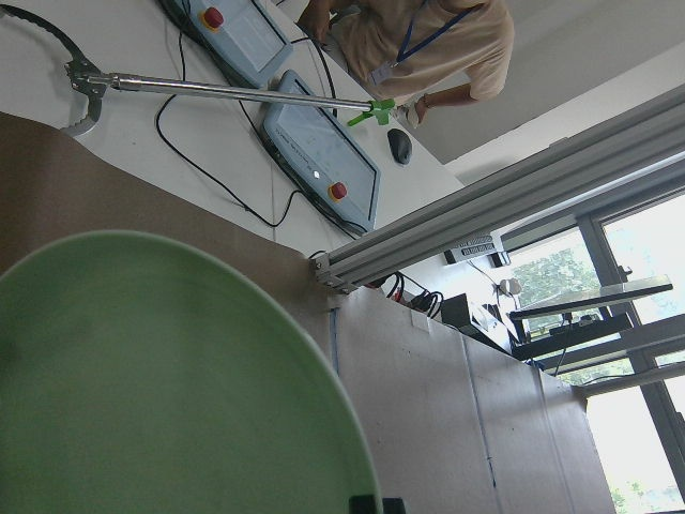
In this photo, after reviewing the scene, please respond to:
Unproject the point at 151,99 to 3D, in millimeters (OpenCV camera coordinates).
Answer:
(-254, -214, 661)

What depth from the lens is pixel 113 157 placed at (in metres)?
0.578

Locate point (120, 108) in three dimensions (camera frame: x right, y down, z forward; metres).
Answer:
(-0.274, -0.186, 0.613)

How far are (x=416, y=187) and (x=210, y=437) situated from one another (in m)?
1.189

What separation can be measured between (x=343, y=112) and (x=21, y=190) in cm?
83.4

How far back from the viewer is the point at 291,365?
0.665 feet

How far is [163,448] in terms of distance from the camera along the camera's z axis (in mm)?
197

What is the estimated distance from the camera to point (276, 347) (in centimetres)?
20.4

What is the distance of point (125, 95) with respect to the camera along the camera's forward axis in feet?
2.056

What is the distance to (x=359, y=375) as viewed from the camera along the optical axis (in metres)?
0.628

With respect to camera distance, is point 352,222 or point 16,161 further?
point 352,222

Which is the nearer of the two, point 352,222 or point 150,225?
point 150,225

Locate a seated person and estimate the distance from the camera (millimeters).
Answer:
[427,42], 1607 millimeters

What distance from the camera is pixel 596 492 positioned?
1.274 meters

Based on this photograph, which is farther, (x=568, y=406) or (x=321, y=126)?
(x=568, y=406)

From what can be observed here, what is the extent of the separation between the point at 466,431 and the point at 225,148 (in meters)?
0.587

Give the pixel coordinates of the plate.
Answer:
(161,375)

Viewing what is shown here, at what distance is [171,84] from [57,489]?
22.24 inches

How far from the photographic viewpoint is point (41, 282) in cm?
20.1
